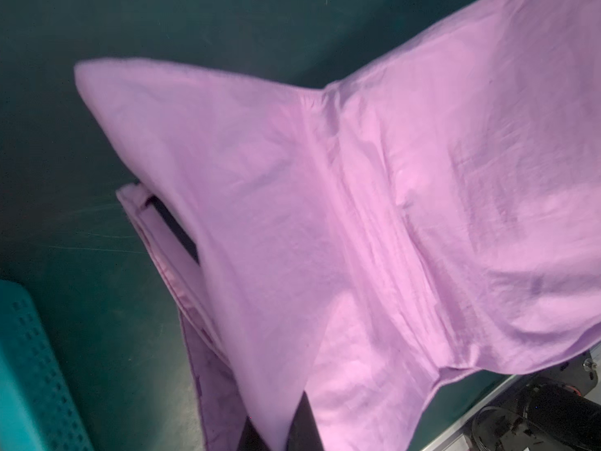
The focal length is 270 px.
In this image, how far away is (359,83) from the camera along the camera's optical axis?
0.825ft

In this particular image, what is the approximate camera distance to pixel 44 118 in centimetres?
20.4

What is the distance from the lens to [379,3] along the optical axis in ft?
0.90

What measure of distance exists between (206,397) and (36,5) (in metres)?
0.29

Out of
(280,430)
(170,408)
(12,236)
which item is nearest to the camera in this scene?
(280,430)

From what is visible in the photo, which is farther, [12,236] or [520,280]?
[520,280]

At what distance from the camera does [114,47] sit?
21.6cm

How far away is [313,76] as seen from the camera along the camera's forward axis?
256mm

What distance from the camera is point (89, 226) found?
0.703 ft

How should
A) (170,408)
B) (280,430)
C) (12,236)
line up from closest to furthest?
(280,430) → (12,236) → (170,408)

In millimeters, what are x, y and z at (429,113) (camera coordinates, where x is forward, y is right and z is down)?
(247, 112, -91)

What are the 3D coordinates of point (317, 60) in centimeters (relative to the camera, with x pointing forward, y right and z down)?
(25.9, 1.5, -14.3)

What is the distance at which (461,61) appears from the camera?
0.842 ft

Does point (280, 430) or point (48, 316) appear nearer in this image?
point (280, 430)

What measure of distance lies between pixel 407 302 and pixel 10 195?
329 millimetres

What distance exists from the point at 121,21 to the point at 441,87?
0.905 ft

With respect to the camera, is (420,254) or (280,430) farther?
(420,254)

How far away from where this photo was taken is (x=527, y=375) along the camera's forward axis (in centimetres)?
34.0

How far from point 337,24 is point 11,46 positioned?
267 mm

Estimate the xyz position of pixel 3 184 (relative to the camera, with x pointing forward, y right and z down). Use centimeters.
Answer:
(19.8, -22.7, -3.0)

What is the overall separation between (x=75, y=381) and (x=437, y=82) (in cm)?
39.2

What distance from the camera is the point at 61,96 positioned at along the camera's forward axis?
0.21m

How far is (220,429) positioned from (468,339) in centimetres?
26.1
